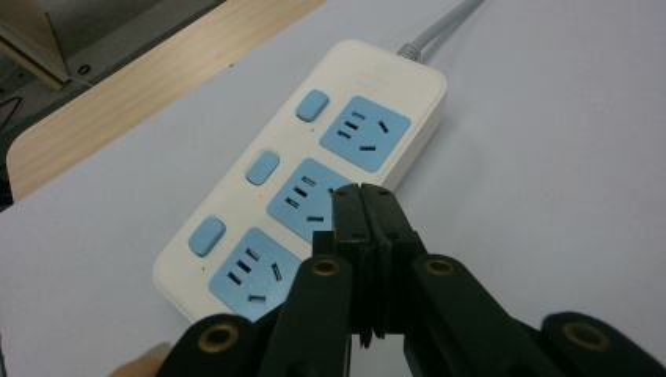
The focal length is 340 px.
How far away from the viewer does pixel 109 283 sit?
0.636 feet

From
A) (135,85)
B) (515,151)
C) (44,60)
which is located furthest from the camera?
(44,60)

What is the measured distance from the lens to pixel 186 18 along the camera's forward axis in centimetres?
144.5

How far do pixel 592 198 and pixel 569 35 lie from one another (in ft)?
0.344

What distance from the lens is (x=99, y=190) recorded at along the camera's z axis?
223 mm

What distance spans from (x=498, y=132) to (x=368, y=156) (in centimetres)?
7.9

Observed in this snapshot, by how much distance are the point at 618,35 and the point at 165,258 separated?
27.4 centimetres

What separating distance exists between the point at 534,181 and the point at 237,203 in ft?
0.485

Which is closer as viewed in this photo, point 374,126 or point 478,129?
point 374,126

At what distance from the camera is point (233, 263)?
0.152 meters

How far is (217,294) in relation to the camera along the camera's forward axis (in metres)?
0.148

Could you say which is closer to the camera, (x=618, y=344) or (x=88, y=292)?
(x=618, y=344)

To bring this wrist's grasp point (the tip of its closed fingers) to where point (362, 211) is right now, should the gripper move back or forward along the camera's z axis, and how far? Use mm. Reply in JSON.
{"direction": "back", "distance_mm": 17}

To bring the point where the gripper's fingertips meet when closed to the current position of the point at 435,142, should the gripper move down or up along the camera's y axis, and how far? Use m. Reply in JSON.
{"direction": "up", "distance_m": 0.034}

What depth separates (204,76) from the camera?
10.98 inches

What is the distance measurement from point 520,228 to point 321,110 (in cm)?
11.4

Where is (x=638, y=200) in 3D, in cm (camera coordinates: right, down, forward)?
(14.3, 0.5, 15.8)

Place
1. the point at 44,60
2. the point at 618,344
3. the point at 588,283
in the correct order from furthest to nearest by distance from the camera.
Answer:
the point at 44,60 → the point at 588,283 → the point at 618,344

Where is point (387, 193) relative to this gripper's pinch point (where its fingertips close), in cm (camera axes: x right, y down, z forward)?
(0.8, -0.6, 0.1)

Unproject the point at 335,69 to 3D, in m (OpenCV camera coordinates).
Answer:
(0.001, -0.065, 0.186)

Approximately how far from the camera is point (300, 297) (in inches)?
2.47

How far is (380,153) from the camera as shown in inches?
6.29

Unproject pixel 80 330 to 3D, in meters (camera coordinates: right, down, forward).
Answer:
(-0.138, 0.078, 0.185)

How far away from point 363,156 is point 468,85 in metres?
0.089

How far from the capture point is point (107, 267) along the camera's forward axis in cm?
19.8

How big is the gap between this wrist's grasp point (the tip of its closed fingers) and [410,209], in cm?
7.0

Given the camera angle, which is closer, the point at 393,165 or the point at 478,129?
the point at 393,165
